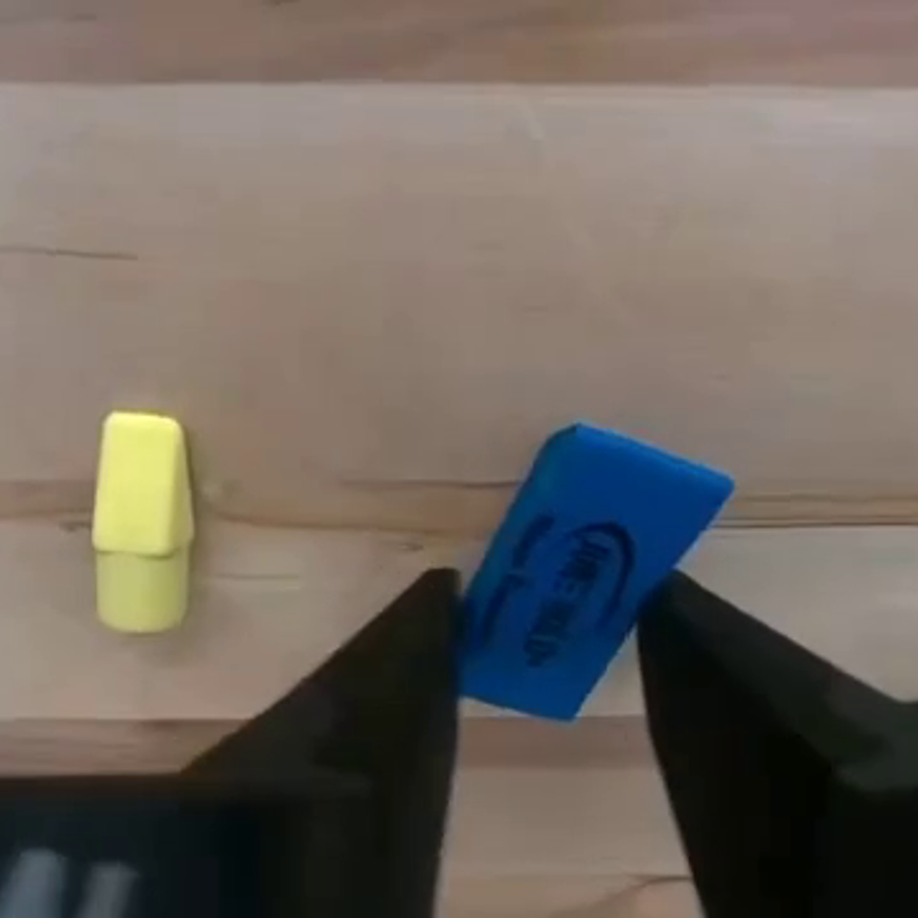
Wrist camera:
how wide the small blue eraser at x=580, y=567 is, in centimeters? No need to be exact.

2 centimeters

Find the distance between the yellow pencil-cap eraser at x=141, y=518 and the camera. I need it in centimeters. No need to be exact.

10 centimeters

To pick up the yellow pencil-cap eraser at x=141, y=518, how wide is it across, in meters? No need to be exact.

0.01 meters

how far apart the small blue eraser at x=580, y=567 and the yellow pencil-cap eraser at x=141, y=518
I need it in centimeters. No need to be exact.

5 centimeters

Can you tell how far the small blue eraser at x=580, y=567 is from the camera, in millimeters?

95 millimeters

